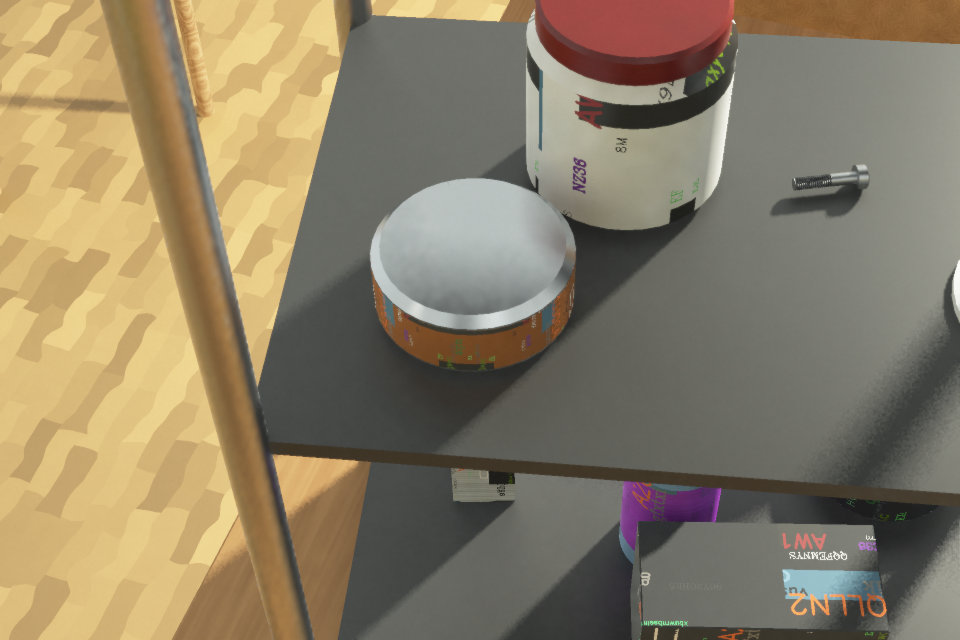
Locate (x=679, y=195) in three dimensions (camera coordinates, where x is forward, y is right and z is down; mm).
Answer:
(645, 87, -54)

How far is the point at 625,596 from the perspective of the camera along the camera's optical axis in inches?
33.80

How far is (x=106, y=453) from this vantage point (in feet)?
6.88

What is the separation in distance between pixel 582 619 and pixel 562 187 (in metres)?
0.30

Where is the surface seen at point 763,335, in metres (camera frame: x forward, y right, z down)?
(0.621, 0.118, 0.006)

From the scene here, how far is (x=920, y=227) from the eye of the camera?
25.95 inches

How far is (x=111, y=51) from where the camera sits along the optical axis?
2.67 m

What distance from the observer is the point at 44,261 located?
7.672 feet

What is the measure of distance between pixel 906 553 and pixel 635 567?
0.17 metres

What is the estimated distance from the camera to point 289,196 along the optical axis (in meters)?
2.42

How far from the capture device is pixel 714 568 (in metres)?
0.78

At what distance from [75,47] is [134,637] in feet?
3.99

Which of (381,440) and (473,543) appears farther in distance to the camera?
(473,543)

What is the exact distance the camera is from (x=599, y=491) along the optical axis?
90.6cm

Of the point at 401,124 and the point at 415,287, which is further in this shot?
the point at 401,124

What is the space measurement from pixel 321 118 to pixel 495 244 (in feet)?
6.47

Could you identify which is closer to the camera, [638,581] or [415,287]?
[415,287]
